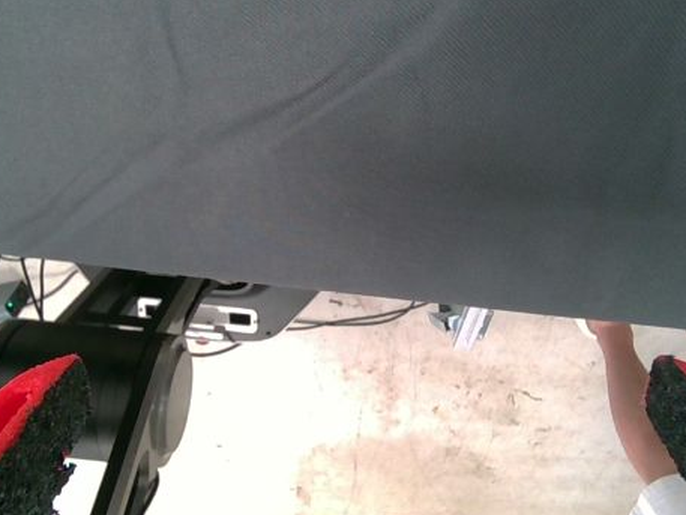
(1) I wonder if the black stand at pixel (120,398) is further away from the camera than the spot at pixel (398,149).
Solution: yes
